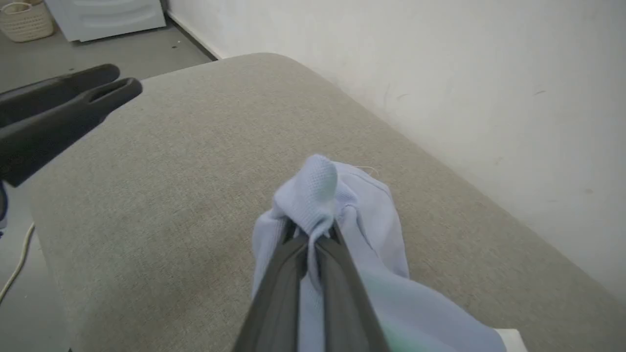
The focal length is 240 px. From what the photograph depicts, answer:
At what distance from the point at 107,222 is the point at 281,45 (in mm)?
692

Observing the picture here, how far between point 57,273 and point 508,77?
0.634m

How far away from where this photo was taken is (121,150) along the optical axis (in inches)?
12.43

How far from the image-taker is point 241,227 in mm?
255

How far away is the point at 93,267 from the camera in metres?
0.235

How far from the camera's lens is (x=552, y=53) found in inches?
12.32

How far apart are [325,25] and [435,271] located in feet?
1.927

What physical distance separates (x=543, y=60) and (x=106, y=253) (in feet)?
1.955

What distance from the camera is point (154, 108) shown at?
14.64 inches

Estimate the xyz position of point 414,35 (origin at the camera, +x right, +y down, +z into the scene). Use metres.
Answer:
(0.194, -0.260, 0.444)

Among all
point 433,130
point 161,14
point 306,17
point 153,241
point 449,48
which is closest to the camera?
point 153,241

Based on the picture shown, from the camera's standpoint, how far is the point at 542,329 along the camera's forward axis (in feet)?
0.752

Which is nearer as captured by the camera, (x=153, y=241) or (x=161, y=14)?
(x=153, y=241)

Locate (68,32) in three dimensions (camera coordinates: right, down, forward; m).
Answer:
(-1.219, -0.719, 1.140)

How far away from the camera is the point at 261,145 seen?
33.6 centimetres

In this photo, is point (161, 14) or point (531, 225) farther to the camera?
point (161, 14)

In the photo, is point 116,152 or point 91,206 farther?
point 116,152

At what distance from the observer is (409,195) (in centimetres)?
31.7

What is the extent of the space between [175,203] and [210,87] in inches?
9.62

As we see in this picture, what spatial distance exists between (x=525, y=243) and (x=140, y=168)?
501mm

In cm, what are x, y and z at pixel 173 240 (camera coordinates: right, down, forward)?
(-14.1, 6.7, 24.6)

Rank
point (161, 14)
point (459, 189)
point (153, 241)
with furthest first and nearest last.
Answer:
point (161, 14) > point (459, 189) > point (153, 241)

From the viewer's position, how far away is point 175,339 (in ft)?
0.657
